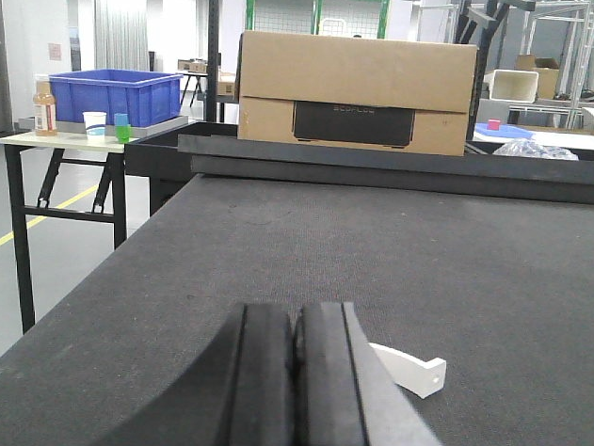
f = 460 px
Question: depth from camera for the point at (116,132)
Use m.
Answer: 1.674 m

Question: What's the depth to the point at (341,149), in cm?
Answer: 95.1 cm

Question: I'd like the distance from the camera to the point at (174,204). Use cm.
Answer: 77.9 cm

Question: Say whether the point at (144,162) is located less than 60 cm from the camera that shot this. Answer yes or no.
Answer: no

